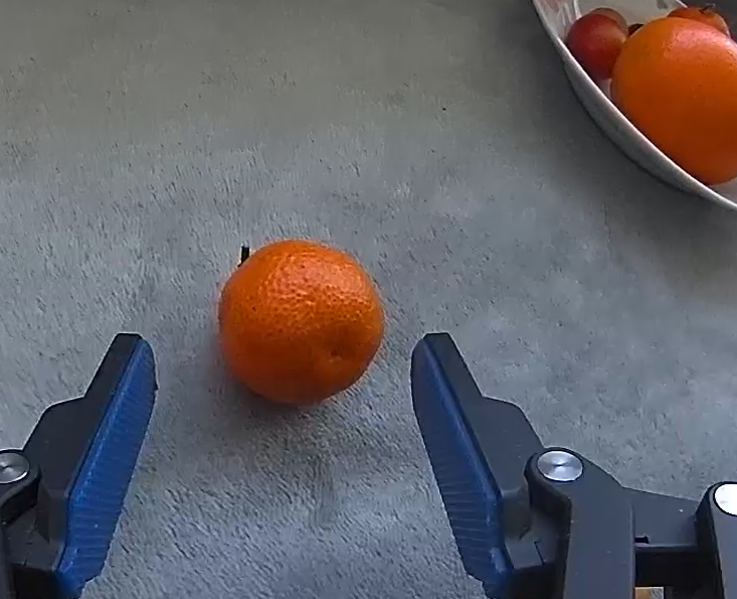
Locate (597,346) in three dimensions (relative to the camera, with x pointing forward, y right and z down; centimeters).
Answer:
(18.9, 7.3, 1.7)

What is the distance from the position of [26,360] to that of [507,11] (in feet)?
0.863

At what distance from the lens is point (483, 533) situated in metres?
0.078

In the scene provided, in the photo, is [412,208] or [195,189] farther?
[412,208]

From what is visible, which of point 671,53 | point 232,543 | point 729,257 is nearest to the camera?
point 232,543

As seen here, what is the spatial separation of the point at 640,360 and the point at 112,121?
0.184 metres

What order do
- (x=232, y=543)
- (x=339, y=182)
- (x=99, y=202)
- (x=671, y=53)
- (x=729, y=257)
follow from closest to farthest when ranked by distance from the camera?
1. (x=232, y=543)
2. (x=99, y=202)
3. (x=339, y=182)
4. (x=671, y=53)
5. (x=729, y=257)

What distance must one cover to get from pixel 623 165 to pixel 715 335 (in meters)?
0.082

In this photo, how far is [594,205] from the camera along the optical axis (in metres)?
0.224

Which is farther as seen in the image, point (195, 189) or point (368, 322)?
point (195, 189)

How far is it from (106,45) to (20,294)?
9.5 centimetres

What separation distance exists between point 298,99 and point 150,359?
0.367ft

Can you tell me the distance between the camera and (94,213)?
0.147m

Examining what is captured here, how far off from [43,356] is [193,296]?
0.131 ft

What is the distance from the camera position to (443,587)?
0.133m

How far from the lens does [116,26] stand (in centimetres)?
18.2

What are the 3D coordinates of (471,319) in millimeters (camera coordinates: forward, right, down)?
(176, 29, 6)

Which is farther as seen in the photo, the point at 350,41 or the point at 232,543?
the point at 350,41

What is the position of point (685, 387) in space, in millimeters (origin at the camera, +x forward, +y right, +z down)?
(195, 110, 34)

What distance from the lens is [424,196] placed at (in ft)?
0.633

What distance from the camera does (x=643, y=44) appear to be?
0.710 feet

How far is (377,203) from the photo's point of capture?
0.184 m

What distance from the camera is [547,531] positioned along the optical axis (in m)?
0.076
